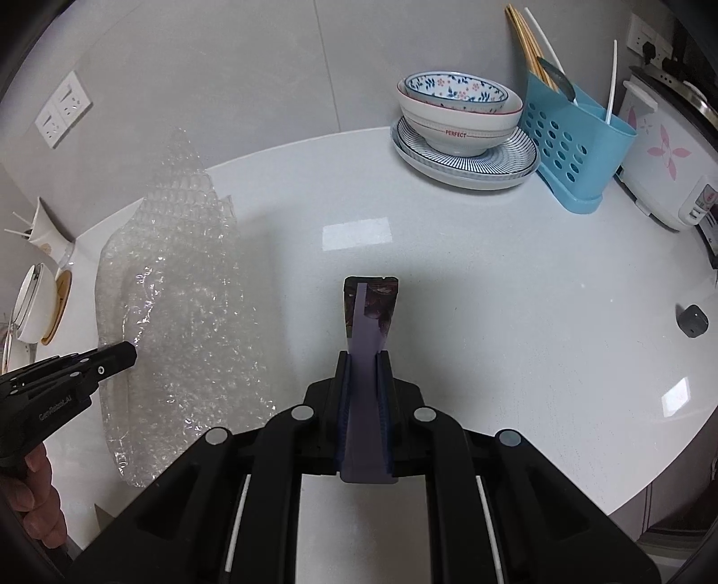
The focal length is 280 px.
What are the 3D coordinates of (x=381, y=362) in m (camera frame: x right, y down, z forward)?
(0.007, 0.029, 0.113)

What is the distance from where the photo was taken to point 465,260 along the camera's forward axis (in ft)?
0.825

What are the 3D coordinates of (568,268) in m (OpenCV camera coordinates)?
(0.215, -0.025, 0.234)

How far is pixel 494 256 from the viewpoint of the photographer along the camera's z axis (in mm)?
250

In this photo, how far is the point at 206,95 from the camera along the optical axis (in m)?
0.272

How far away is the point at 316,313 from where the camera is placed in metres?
0.242

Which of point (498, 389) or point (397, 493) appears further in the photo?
point (498, 389)

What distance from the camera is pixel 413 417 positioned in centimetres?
7.6

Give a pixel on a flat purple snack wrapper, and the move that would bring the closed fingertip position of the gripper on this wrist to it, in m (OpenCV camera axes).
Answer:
[369, 314], offset (0.001, -0.026, 0.002)

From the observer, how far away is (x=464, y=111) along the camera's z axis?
21.7cm

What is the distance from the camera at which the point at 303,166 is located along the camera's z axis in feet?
1.134

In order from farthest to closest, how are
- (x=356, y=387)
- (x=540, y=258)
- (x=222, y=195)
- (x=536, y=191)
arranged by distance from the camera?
(x=222, y=195) > (x=536, y=191) > (x=540, y=258) > (x=356, y=387)

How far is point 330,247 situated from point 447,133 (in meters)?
0.174

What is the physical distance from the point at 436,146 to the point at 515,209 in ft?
0.387

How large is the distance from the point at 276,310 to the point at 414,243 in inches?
5.79

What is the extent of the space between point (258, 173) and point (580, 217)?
0.444 m

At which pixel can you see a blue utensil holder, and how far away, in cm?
[579, 143], 20.6 cm

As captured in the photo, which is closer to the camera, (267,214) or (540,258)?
(540,258)

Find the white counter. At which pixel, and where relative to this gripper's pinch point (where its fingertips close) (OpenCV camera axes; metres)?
(515,292), offset (0.138, -0.037, 0.101)

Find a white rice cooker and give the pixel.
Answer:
(663, 165)

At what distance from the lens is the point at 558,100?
19.9 cm
